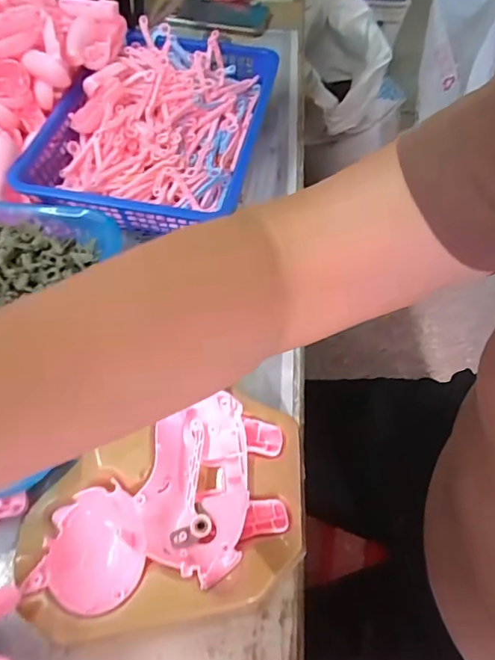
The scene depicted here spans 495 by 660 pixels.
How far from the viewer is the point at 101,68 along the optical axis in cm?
54.6

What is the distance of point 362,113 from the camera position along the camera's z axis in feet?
3.67

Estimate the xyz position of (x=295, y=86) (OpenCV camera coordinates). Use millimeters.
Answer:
(72, -365, 752)

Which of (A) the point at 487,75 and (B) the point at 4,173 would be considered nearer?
(B) the point at 4,173

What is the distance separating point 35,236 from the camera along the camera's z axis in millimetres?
429

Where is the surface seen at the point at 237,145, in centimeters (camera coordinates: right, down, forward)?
(-1.0, -19.7, 53.4)

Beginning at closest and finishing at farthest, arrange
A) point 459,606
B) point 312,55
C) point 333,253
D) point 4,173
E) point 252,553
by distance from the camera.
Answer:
point 333,253
point 252,553
point 459,606
point 4,173
point 312,55

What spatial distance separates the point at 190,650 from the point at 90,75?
524mm

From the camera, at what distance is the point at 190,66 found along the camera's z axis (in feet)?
1.89

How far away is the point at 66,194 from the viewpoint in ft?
1.48

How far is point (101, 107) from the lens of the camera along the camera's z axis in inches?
20.61

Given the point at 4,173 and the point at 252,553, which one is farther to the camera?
the point at 4,173

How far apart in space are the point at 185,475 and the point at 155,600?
0.267ft

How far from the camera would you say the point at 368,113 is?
3.764ft

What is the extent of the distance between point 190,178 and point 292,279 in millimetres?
320

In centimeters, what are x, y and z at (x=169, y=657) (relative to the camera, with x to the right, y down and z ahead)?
(-5.0, 20.9, 30.8)

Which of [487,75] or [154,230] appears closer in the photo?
[154,230]

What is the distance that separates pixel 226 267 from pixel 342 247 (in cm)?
5.4

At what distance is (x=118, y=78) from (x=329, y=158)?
773mm

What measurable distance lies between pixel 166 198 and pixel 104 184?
63mm

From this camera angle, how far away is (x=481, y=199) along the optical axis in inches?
8.18

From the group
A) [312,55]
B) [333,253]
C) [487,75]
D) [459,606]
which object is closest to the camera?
[333,253]

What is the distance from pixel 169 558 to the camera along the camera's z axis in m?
0.30
